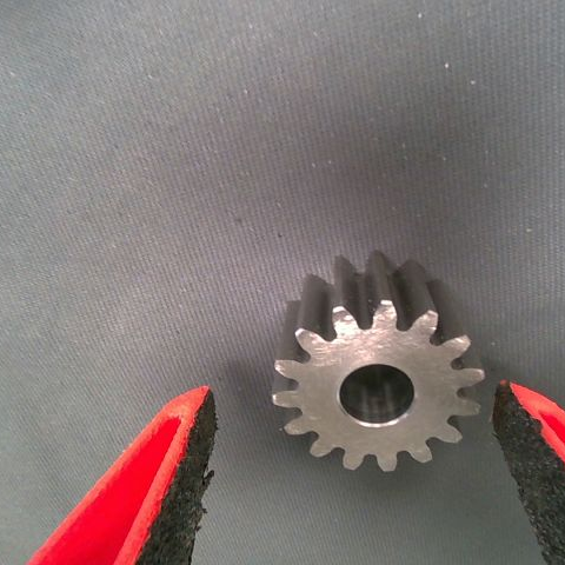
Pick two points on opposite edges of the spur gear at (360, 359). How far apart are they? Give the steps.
True size ~ 4.7 cm
Endpoints: (307, 276), (426, 461)
Size in the image = sqrt((426 - 307)**2 + (461 - 276)**2) = 220 px
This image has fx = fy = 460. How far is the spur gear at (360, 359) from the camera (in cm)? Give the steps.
Depth = focal length * true size / size in the image = 460 * 4.7 / 220 = 9.8 cm
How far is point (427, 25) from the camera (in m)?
0.083
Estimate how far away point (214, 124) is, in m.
0.092
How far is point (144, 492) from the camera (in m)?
0.072
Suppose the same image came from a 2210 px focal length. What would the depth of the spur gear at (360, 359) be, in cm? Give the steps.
Depth = focal length * true size / size in the image = 2210 * 4.7 / 220 = 47.2 cm
